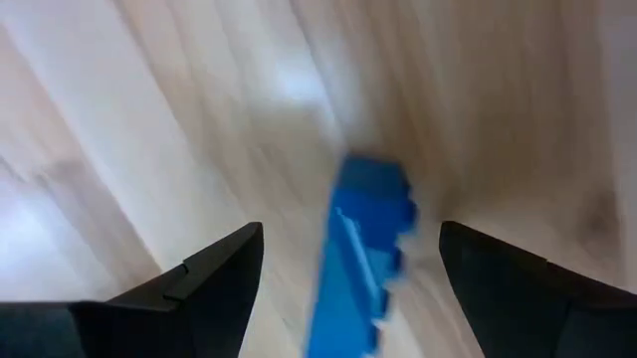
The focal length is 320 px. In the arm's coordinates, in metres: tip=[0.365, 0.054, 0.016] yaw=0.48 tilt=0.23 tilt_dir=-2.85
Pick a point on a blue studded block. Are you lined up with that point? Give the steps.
Blue studded block: pixel (363, 253)
Spot straight below the gripper: (351, 238)
Offset right in the image ≈ 0.005 m
Offset up in the image ≈ -0.001 m
Image right, in the arm's axes = (cos(yaw), sin(yaw)) = (cos(0.48), sin(0.48)) = (0.887, 0.462)
Image up, in the arm's axes = (-sin(yaw), cos(yaw)) = (-0.462, 0.887)
Move = offset right × image right + offset up × image up = 0.005 × (0.887, 0.462) + (-0.001) × (-0.462, 0.887) = (0.005, 0.001) m
New position = tip + move = (0.365, 0.054) + (0.005, 0.001) = (0.370, 0.055) m
Distance to move = √(0.005² + 0.001²) = 0.005 m
Lined up (within 0.02 m)? 0.005 < 0.02, so yes
